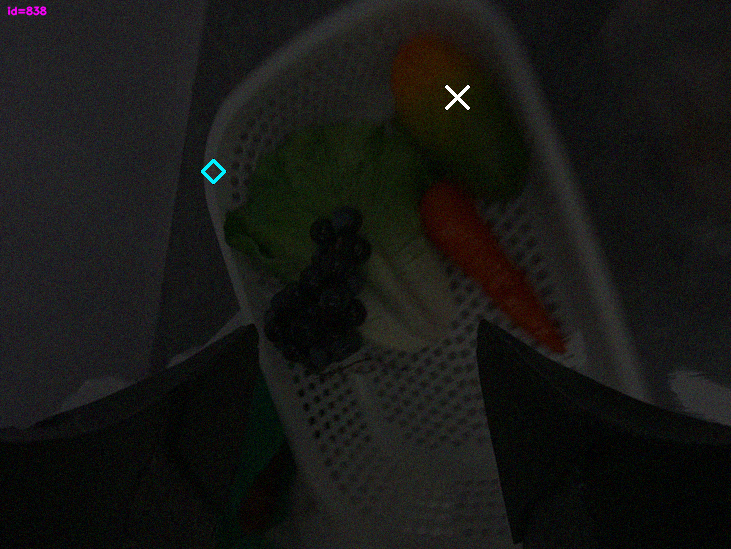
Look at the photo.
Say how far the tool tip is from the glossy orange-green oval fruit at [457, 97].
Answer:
Around 17.8 centimetres to the glossy orange-green oval fruit at [457, 97].
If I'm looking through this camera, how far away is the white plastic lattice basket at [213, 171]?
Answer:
Estimated at 33.6 centimetres.
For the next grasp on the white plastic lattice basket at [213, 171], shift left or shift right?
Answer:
Left, as far as I can tell.
